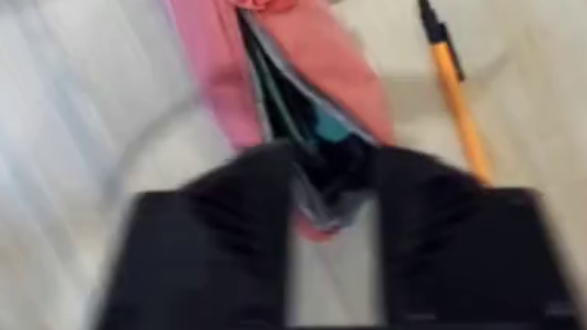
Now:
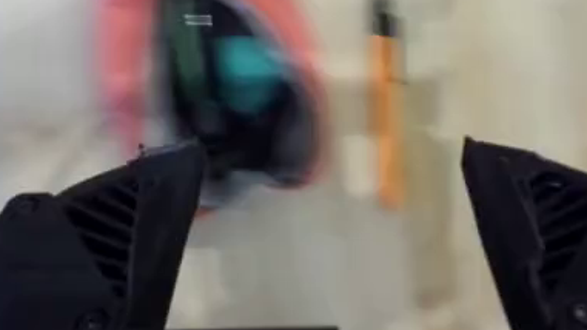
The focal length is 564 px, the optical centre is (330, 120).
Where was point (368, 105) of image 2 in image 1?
[439, 108]
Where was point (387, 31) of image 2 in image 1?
[440, 37]
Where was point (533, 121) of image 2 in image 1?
out of view
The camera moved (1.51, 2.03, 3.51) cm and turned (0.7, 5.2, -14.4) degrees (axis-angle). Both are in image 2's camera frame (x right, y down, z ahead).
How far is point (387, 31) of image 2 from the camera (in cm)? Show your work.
Match in image 1: (440, 37)
Lens distortion: small
Without the rotation = (440, 37) rotated by (-0.7, -5.2, 14.4) degrees = (404, 68)
Shift in y = 68 - 31 = 37 px
Pixels from centre = 68 - 120 = -52 px
Depth = (focal length × move down - pixels from centre × move ahead) / shift = (564 × 2.03 - (-52) × 3.51) / 37 = (1144.92 - (-182.52)) / 37 = 1327.44 / 37 = 35.9 cm
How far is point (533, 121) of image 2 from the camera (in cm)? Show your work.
Match in image 1: out of view, so can't triangulate
Depth by eye ≈ 38.1 cm
